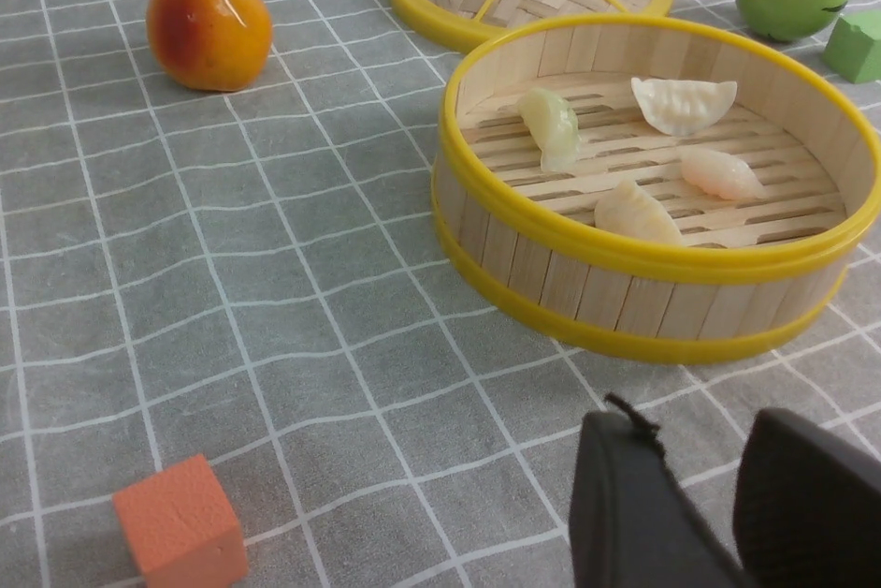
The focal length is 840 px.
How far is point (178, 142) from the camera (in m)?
0.513
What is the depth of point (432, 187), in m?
0.467
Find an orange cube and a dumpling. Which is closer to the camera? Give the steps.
Orange cube: pixel (180, 523), depth ≈ 29.2 cm
Dumpling: pixel (683, 104), depth ≈ 47.6 cm
Depths: 29.2 < 47.6
Closer to the camera: orange cube
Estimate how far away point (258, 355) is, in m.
0.390
